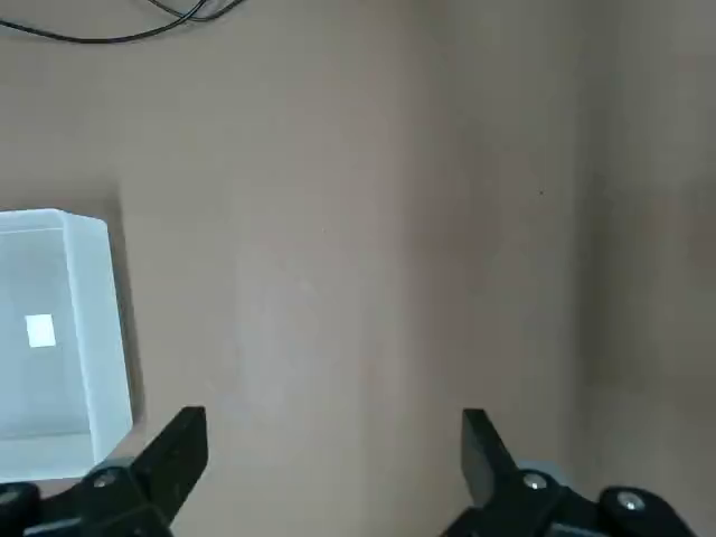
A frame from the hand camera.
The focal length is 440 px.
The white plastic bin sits 62 cm from the camera.
